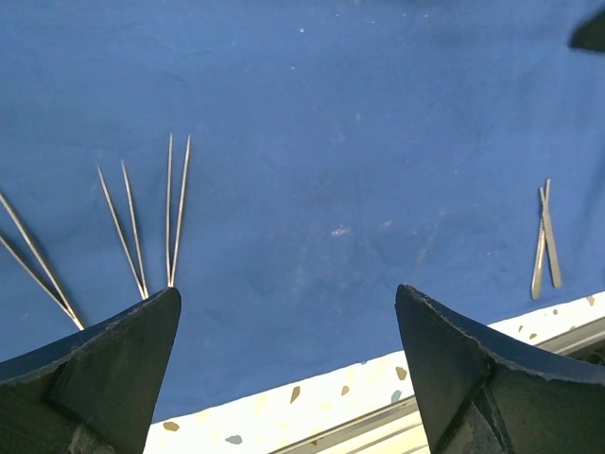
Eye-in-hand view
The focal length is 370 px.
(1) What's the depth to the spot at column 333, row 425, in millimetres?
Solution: 362
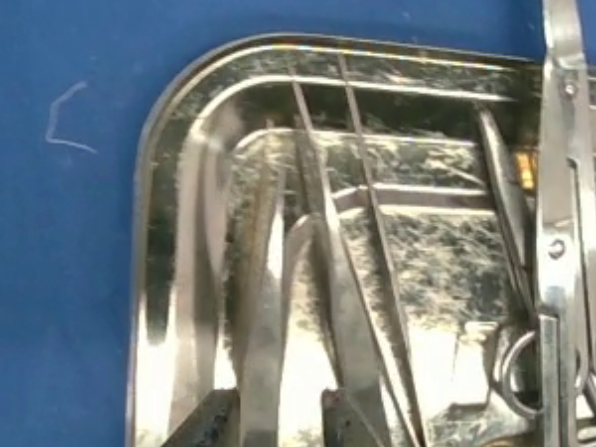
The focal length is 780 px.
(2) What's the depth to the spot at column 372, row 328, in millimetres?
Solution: 202
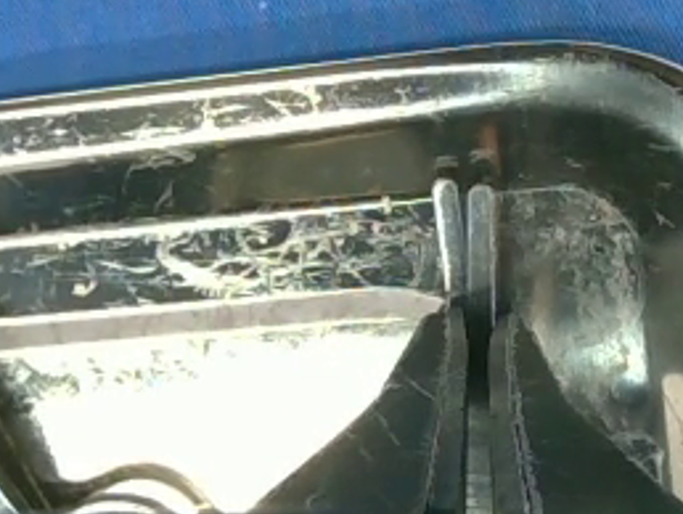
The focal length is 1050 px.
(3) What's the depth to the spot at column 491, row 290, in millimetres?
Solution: 149
